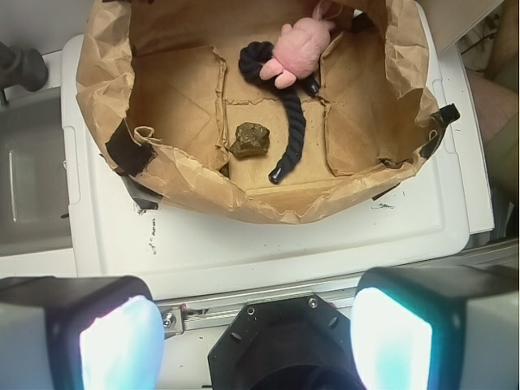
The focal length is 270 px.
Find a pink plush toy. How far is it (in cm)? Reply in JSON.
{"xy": [302, 42], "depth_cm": 23.4}
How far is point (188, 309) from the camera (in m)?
0.265
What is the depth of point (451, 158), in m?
0.274
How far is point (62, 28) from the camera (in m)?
0.266
